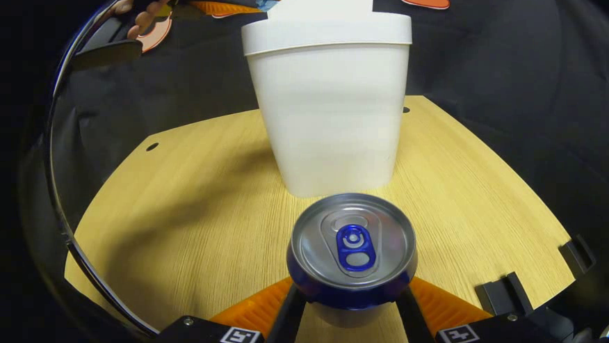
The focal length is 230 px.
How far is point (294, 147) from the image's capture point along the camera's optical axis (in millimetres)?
272

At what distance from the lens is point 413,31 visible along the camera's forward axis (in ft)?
1.179

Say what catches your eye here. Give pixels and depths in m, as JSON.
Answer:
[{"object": "blue pop can", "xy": [352, 247], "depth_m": 0.088}, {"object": "wooden table", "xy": [178, 205], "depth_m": 0.370}, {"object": "bin", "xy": [331, 122], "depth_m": 0.243}]

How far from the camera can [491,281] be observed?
0.501 feet

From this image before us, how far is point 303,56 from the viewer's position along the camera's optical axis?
19.1cm

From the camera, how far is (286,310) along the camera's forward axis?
0.310 feet

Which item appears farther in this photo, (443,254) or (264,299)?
(443,254)

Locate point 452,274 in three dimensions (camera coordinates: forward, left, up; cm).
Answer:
(17.8, -15.6, -12.8)

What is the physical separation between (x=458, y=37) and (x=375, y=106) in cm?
40.9

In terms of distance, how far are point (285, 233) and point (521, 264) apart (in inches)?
12.58

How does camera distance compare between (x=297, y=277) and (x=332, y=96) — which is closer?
(x=297, y=277)

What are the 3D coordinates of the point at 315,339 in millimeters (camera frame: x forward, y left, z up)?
(155, 0, -179)

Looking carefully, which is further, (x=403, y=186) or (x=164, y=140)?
(x=164, y=140)

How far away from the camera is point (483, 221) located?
0.726 ft

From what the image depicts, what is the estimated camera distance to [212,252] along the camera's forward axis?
0.274m

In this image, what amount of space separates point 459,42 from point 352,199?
0.557 meters

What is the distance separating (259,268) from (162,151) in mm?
565

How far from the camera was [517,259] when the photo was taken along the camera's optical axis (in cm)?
15.8
